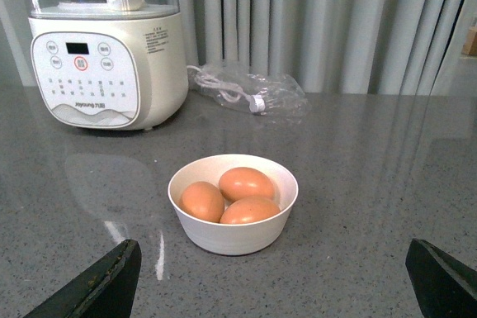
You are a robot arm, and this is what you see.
Operator: How long is the egg @ x=253, y=208 physically?
Robot: About 1.9 inches
